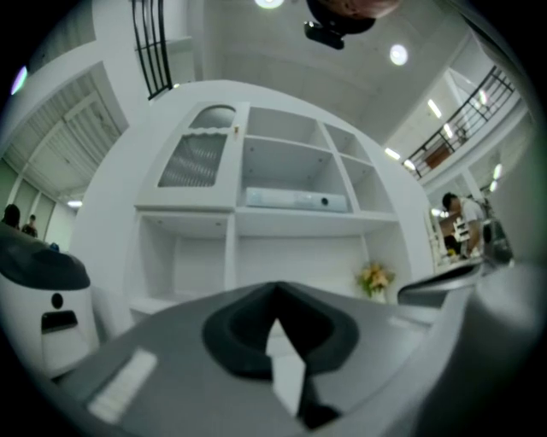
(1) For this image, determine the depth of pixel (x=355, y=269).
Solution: ~0.569 m
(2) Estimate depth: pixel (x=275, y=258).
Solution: ~0.516 m
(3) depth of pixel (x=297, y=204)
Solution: ~0.352 m
